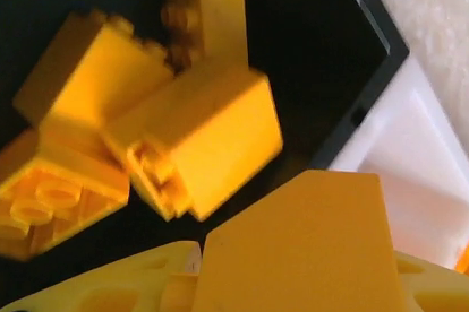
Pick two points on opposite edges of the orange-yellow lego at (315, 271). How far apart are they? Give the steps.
Physical size ~ 2.8 cm
Endpoints: (199, 271), (398, 271)
Apparent size = 398 - 199 = 199 px
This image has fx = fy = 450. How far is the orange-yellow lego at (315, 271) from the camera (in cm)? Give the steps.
Distance = focal length * physical size / apparent size = 450 * 2.8 / 199 = 6.3 cm
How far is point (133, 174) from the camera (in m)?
0.142
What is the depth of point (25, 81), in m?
0.159
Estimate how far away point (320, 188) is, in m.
0.077
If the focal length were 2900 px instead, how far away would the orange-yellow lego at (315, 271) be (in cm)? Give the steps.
Distance = focal length * physical size / apparent size = 2900 * 2.8 / 199 = 40.8 cm
